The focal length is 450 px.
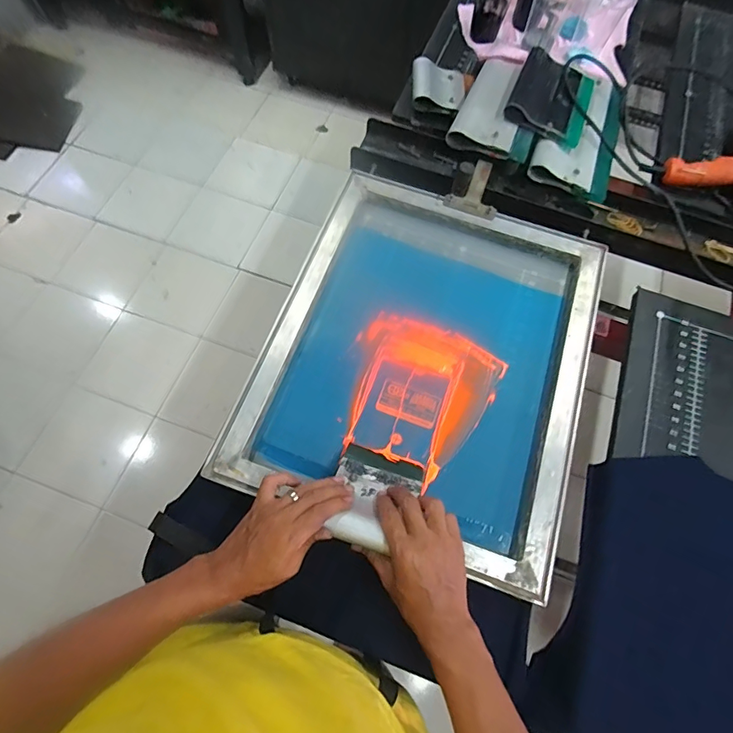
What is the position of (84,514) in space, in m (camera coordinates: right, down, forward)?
(-0.801, 0.419, 1.265)

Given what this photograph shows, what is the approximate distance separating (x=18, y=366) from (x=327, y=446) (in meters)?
1.442

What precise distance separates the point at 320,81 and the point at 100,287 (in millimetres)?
1181

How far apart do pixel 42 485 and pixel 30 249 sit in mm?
851

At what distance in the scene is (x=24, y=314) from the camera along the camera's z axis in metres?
1.549

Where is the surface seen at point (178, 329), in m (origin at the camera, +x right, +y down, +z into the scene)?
(-0.626, -0.122, 1.485)

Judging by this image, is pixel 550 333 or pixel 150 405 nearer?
pixel 550 333

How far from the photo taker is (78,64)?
1945mm

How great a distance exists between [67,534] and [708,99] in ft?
5.962

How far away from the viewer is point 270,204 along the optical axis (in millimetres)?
1684

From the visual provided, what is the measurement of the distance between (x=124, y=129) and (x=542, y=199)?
5.875 feet

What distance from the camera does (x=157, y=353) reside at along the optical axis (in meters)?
1.455

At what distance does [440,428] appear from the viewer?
1.912 ft

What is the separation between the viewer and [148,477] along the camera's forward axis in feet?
4.401

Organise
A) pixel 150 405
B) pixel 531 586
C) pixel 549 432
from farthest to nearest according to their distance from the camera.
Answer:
pixel 150 405
pixel 549 432
pixel 531 586

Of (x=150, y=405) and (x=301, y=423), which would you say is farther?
(x=150, y=405)

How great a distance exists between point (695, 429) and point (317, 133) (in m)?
1.746

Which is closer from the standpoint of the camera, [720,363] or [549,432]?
[549,432]

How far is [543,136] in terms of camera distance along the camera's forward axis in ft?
2.295

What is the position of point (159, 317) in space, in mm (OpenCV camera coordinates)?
(-709, -167, 1526)

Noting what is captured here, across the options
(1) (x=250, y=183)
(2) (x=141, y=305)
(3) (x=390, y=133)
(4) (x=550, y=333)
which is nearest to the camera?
(4) (x=550, y=333)

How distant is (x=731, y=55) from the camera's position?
866 millimetres

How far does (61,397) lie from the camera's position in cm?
137.6
